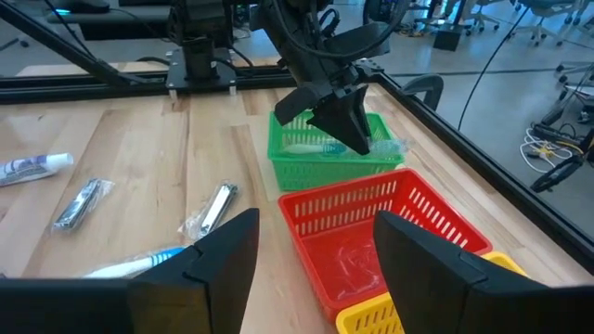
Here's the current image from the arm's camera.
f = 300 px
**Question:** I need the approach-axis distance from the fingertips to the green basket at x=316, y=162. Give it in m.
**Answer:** 0.229 metres.

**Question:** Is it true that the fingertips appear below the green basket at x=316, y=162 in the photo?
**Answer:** Yes.

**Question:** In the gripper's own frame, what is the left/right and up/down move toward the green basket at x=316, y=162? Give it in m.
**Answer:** 0.014 metres to the right, 0.059 metres down.

